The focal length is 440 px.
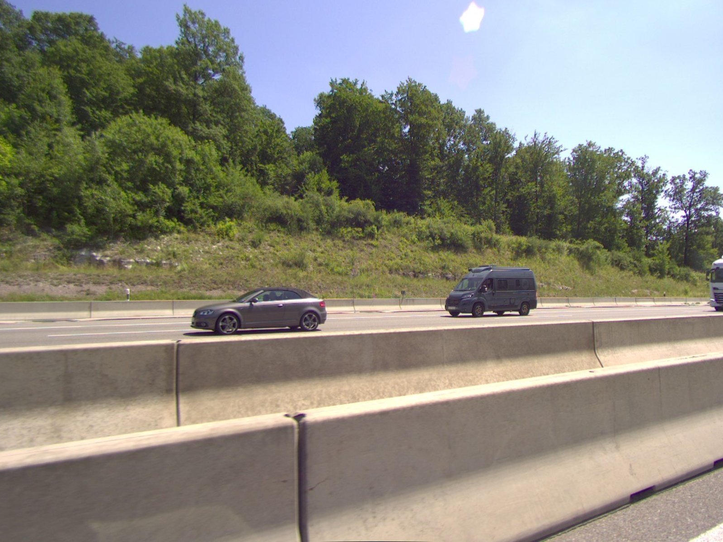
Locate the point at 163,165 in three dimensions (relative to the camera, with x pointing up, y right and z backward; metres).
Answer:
(7.84, -15.32, -35.36)

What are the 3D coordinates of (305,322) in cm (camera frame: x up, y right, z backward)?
(-162, -180, -1460)

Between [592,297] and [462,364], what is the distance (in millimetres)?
39897

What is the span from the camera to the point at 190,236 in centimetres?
3250

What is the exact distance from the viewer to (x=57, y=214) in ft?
98.4

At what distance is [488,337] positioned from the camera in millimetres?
5829

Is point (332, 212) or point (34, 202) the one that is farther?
point (332, 212)

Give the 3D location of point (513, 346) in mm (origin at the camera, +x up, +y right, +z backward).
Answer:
(-1005, 2096, -6051)

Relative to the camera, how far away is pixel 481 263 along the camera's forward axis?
43.8m

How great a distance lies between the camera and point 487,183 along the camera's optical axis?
78271 millimetres

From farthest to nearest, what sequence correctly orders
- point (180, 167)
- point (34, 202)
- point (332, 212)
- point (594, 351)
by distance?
point (332, 212) → point (180, 167) → point (34, 202) → point (594, 351)

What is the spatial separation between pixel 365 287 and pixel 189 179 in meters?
15.6

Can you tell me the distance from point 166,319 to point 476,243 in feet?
114

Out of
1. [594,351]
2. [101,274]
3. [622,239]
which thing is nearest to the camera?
[594,351]

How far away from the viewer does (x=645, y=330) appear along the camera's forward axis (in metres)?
7.62

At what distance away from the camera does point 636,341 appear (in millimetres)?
7433

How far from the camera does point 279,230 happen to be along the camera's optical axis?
37333mm

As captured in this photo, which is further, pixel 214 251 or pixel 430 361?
pixel 214 251

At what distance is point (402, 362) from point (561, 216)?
7593cm

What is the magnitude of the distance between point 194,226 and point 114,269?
7.77 metres

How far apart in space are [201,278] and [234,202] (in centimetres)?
958

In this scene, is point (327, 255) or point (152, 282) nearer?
point (152, 282)

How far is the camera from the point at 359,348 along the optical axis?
16.2 feet
